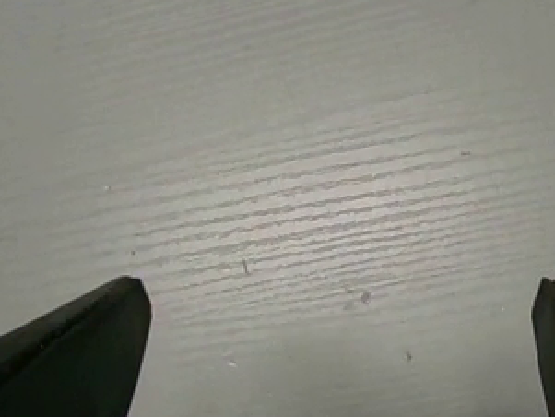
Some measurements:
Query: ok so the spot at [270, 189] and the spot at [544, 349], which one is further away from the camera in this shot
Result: spot at [270, 189]
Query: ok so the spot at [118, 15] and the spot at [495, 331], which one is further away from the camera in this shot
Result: spot at [118, 15]
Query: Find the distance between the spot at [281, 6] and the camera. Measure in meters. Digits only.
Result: 0.252
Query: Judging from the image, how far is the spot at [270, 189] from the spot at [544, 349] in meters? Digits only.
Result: 0.123
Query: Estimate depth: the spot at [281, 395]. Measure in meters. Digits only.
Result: 0.232
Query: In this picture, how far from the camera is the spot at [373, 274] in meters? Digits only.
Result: 0.232
